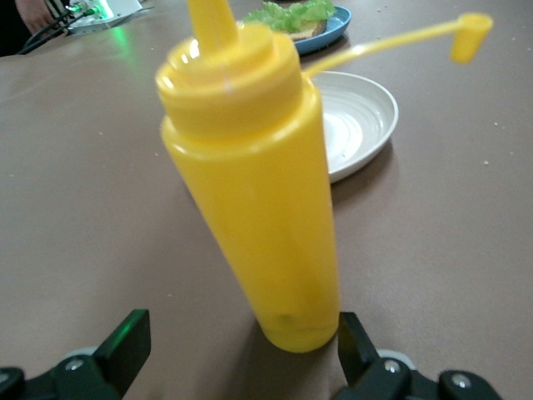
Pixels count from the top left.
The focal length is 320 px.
> What planar nudge makes the fingers point straight at the blue plate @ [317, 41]? Report lengths in millimeters.
83 millimetres to the right / 251 millimetres up
> What is the forward (approach-axis) distance from the jaw tips to the blue plate? Report lengths in millimeters.
322 millimetres
> End effector frame, image vertical: up or down toward the bottle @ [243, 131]?
up
